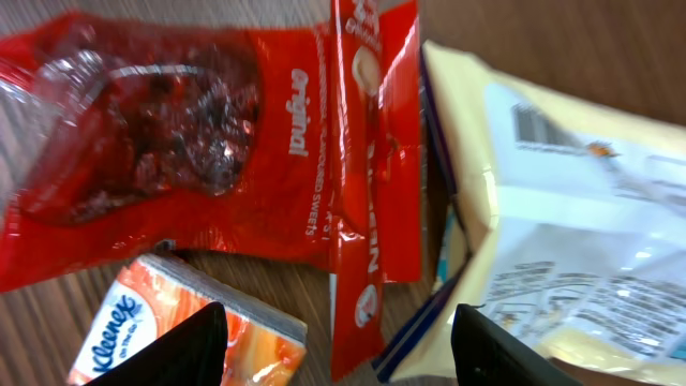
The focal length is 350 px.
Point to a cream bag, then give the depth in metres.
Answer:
[567, 214], 0.122 metres

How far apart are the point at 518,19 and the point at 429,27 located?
0.048 metres

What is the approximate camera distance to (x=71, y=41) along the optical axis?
0.109 m

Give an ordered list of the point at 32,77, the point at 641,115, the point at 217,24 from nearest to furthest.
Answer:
the point at 32,77
the point at 217,24
the point at 641,115

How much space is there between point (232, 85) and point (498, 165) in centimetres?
9.5

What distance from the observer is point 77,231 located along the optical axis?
112 mm

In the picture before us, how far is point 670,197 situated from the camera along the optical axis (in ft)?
0.475

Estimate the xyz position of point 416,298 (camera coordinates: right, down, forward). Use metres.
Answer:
(0.037, 0.052, 0.169)

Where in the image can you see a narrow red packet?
(353, 163)

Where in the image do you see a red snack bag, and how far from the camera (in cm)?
(161, 183), 11.9 cm

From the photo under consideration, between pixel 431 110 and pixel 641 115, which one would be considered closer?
pixel 431 110

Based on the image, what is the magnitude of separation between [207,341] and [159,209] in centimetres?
6.1

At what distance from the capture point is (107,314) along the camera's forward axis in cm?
12.3

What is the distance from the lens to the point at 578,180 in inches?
4.82

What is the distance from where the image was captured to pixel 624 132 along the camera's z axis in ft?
0.512

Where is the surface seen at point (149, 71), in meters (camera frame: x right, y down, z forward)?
(-0.061, -0.039, 0.111)

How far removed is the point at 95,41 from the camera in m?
0.111

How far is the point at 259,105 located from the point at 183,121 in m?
0.025

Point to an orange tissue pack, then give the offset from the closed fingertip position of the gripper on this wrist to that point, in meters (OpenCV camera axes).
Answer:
(140, 321), offset (-0.071, 0.011, 0.029)

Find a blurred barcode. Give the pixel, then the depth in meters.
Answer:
(535,122), 0.125 meters

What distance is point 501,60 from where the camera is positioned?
0.573 feet
